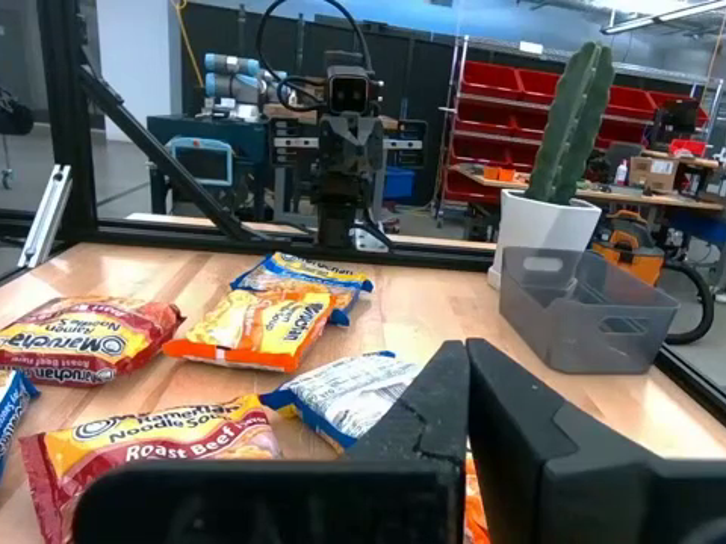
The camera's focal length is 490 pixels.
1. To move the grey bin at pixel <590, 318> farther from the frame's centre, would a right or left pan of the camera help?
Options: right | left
left
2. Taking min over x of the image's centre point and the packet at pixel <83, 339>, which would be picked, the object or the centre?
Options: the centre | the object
the object
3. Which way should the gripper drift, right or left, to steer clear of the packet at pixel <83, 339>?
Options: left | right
right
